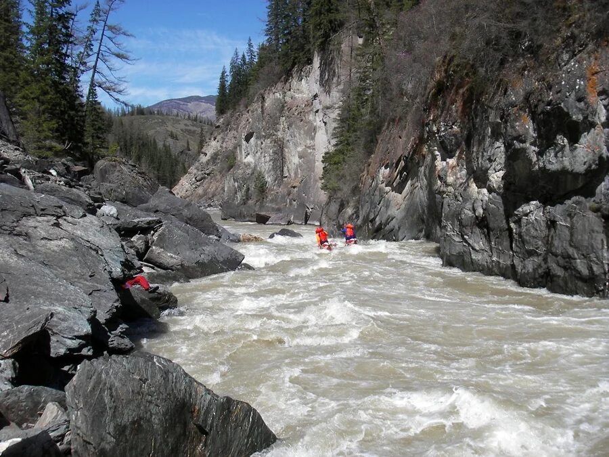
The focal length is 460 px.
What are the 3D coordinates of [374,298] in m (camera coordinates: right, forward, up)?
(1.42, 9.41, -1.42)

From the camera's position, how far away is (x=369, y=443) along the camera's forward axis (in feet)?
14.0

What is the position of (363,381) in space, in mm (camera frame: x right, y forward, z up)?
(707, 5531, -1826)

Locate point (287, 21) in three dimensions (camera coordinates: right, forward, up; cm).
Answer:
(-162, 4338, 1939)

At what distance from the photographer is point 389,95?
22688mm

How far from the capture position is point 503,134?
36.6ft

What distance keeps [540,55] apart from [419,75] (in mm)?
7893

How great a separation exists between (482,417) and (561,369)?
1755mm

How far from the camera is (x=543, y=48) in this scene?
33.2ft

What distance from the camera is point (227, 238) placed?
18.5m

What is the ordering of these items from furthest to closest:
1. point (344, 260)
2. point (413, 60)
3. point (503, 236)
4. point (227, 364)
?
1. point (413, 60)
2. point (344, 260)
3. point (503, 236)
4. point (227, 364)

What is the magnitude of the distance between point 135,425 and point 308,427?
1693 millimetres

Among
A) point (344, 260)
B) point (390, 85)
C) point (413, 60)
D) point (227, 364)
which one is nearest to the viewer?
point (227, 364)

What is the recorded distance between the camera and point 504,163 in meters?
11.0

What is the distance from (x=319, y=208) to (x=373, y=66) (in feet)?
35.4

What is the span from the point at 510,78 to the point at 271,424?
992cm

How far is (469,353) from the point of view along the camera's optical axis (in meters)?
6.28

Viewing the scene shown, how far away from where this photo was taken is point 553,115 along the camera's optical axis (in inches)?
372

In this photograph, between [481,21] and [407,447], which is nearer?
[407,447]

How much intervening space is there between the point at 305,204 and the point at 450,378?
29.9 metres

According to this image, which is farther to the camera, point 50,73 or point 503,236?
point 50,73

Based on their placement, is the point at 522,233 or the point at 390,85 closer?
the point at 522,233

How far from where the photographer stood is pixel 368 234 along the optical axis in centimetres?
2062
